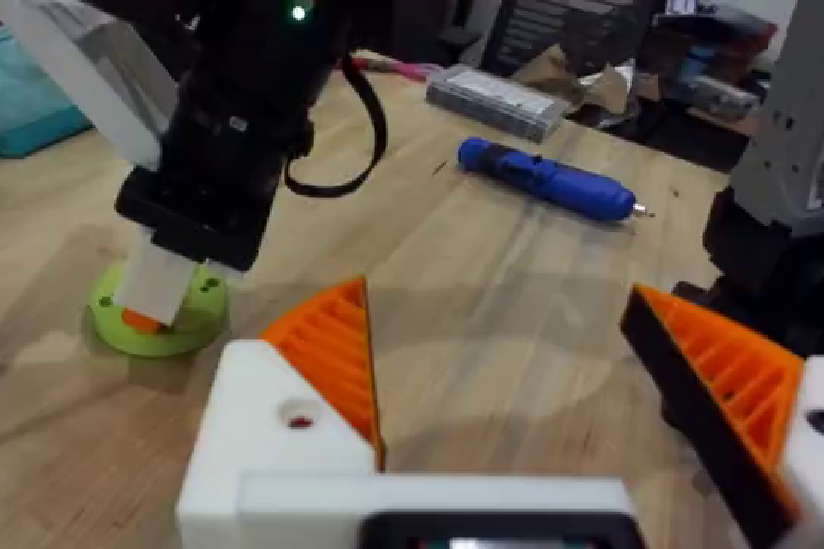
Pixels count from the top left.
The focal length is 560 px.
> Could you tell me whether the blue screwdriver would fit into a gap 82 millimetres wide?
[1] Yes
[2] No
1
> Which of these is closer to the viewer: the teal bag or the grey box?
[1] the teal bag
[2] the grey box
1
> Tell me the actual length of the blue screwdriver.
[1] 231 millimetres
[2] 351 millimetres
1
